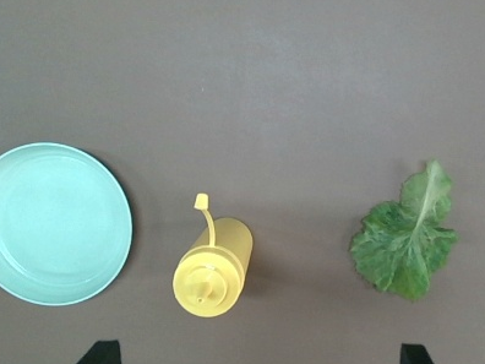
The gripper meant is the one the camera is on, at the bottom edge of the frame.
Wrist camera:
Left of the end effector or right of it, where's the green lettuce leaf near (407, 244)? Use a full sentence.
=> The green lettuce leaf near (407, 244) is positioned to the gripper's right.
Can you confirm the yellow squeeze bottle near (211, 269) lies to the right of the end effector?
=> No
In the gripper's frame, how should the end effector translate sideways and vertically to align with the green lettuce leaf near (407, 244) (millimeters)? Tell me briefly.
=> Go 147 millimeters right and 61 millimeters down.
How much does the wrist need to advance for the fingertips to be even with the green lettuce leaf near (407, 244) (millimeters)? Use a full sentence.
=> The forward distance from the fingertips along the gripper's pointing direction to the green lettuce leaf near (407, 244) is 402 millimeters.
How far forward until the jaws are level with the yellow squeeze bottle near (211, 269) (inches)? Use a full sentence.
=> Along where the gripper points, the separation between its tips and the yellow squeeze bottle near (211, 269) is 10 inches.
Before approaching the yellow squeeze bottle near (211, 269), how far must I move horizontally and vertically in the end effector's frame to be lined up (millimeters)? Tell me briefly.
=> The gripper should go 62 millimeters left and 44 millimeters down.
